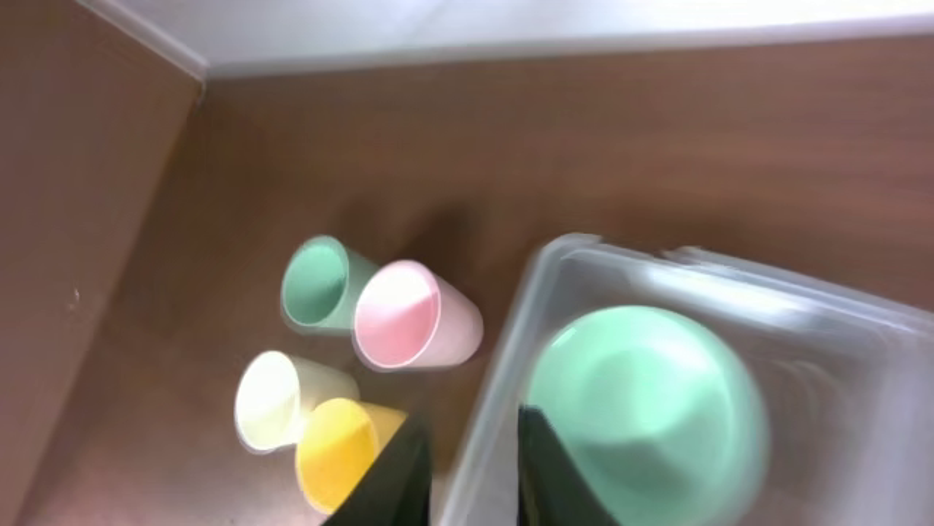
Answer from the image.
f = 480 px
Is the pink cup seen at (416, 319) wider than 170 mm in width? no
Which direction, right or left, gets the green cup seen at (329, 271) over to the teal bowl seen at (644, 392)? right
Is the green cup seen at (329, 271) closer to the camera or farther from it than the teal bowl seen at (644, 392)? farther
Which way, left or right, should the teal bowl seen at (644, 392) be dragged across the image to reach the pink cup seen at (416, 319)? left
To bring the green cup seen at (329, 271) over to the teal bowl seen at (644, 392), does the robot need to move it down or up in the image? down
